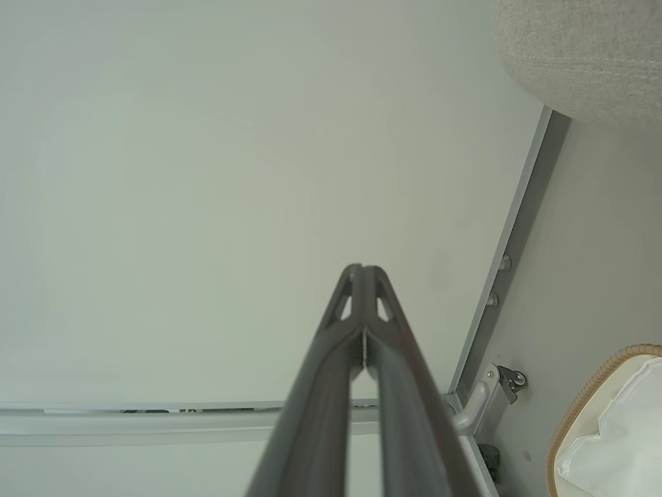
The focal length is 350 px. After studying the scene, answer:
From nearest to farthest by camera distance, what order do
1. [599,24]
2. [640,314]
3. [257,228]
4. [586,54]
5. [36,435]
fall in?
[599,24] < [586,54] < [640,314] < [257,228] < [36,435]

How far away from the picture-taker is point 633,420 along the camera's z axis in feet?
1.28

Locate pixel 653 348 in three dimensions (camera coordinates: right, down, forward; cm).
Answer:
(31.5, 9.8, 31.6)

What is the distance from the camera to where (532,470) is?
0.69 metres

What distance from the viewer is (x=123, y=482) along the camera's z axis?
680mm

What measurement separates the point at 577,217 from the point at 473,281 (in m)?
0.24

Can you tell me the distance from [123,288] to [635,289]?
35.04 inches

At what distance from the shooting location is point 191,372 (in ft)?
2.76

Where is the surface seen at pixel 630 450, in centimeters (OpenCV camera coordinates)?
(36.7, 24.9, 39.7)

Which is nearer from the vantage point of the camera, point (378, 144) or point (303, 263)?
point (378, 144)

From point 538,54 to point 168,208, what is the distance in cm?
59.9

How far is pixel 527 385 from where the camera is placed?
72.2cm

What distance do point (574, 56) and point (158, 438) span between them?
92.2 cm

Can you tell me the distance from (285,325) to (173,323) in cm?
23.4

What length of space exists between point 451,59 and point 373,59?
4.97 inches

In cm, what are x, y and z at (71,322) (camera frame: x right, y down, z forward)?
(-53.7, 15.4, 74.6)

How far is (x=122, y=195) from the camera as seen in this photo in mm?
625

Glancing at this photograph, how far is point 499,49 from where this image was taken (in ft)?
1.01

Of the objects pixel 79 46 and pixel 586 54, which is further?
pixel 79 46

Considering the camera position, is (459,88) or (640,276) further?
(459,88)

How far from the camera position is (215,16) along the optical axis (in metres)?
0.51

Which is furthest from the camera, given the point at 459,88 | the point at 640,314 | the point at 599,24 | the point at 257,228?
the point at 257,228

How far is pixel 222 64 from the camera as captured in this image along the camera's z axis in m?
0.54
